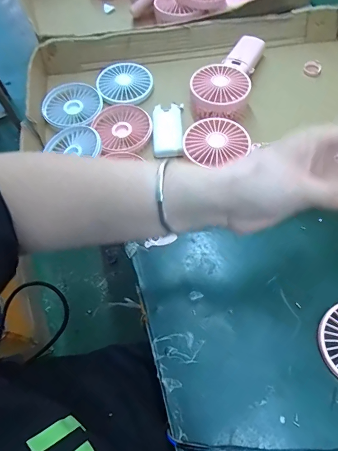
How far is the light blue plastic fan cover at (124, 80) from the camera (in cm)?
53.1
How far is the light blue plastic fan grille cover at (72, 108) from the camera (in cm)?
51.7
